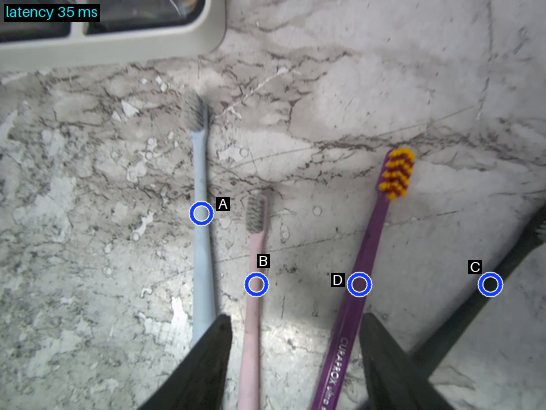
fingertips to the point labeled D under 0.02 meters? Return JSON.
{"answer": false}
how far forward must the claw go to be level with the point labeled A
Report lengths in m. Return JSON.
{"answer_m": 0.054}
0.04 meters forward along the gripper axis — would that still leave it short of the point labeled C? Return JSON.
{"answer": false}
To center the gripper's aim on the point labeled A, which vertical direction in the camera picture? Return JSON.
{"answer": "up"}
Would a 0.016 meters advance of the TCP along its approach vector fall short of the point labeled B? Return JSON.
{"answer": true}
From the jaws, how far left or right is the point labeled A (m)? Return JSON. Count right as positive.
{"right_m": -0.057}
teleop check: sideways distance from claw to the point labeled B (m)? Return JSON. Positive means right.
{"right_m": -0.024}
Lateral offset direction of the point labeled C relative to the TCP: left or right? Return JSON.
{"answer": "right"}
